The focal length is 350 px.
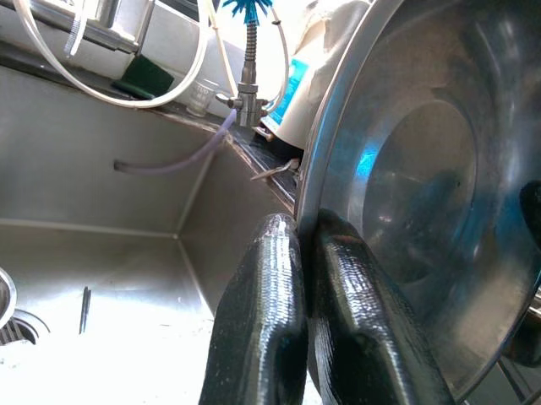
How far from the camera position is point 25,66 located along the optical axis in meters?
0.397

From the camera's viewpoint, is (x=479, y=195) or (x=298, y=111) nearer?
(x=479, y=195)

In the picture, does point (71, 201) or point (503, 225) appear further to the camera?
point (71, 201)

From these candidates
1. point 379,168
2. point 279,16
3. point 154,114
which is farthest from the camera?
point 154,114

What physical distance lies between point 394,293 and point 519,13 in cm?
13.9

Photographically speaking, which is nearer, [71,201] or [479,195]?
[479,195]

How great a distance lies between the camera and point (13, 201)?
18.53 inches

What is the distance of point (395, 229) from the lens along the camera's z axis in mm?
152

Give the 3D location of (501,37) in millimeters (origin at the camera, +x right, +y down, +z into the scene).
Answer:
(98, -70, 143)

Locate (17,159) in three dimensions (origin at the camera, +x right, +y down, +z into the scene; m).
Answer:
(-0.342, -0.056, 0.446)

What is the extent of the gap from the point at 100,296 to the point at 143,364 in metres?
0.116

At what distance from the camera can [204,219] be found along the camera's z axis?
1.844ft

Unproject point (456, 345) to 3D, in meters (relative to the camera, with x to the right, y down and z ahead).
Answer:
(0.097, 0.076, 0.175)

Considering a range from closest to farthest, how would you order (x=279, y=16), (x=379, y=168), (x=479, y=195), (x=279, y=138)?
(x=379, y=168) → (x=479, y=195) → (x=279, y=16) → (x=279, y=138)

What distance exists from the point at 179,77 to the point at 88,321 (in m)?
0.379

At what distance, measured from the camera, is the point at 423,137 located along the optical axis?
5.82 inches

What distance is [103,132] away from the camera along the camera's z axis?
0.479 metres

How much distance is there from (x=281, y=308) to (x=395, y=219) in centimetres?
10.7

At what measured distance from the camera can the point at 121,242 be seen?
21.99 inches

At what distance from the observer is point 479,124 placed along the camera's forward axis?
0.169 meters

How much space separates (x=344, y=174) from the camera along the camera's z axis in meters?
0.123

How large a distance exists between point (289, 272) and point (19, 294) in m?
0.473

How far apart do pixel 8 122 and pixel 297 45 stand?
1.385 feet
